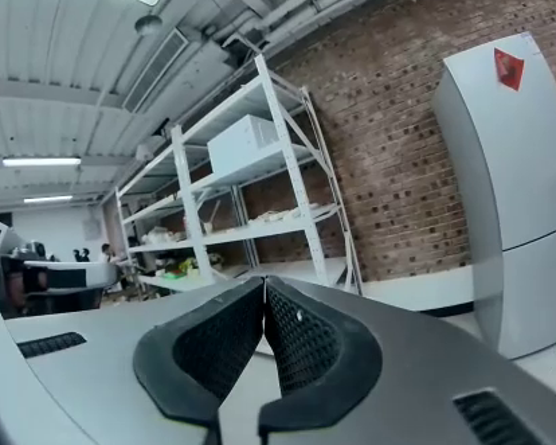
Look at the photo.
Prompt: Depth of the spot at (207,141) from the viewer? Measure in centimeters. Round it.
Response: 162

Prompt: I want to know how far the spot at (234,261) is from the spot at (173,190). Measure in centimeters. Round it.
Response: 148

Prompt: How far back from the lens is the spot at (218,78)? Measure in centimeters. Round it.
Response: 169

